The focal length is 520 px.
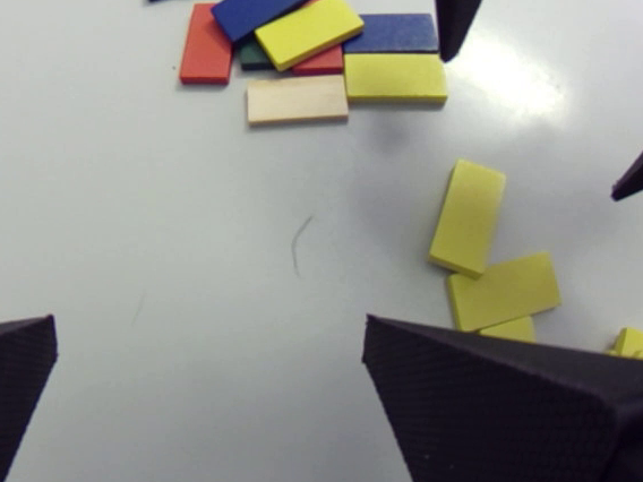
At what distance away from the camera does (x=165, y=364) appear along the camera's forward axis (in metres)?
0.18

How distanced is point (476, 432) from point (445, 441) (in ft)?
0.03

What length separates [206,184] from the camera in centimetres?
19.5

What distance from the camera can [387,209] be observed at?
0.19m

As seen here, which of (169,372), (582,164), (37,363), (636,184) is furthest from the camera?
(582,164)

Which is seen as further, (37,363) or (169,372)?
(169,372)

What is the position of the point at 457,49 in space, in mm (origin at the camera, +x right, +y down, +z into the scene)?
(51, -66, 170)

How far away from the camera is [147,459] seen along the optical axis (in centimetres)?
16.7

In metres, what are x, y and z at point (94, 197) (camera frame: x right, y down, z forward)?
(-0.091, -0.017, 0.193)

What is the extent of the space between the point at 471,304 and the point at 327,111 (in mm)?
91

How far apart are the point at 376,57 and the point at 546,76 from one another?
8.0cm

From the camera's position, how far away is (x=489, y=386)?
72 millimetres

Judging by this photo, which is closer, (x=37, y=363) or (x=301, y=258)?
(x=37, y=363)

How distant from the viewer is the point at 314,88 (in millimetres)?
201

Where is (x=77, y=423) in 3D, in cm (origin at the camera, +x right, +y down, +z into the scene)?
(-8.8, 7.1, 17.0)

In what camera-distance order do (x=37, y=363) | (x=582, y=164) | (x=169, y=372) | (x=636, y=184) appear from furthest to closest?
1. (x=582, y=164)
2. (x=169, y=372)
3. (x=636, y=184)
4. (x=37, y=363)

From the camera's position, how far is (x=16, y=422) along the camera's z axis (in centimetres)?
8.2

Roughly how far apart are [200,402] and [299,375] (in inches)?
1.42

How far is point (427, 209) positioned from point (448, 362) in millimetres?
115

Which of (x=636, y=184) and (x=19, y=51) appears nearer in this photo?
(x=636, y=184)

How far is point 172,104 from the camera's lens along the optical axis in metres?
0.20

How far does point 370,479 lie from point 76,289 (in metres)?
0.13

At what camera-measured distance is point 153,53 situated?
0.21 metres
